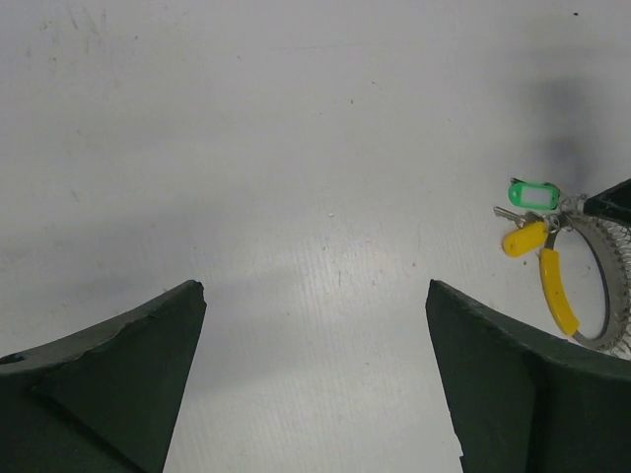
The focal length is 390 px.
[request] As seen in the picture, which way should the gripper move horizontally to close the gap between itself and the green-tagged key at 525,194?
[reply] right
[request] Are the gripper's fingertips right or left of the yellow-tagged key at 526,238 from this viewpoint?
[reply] left
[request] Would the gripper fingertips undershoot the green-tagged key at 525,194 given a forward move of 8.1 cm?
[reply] yes
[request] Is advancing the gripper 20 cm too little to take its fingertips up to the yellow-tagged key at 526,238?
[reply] no
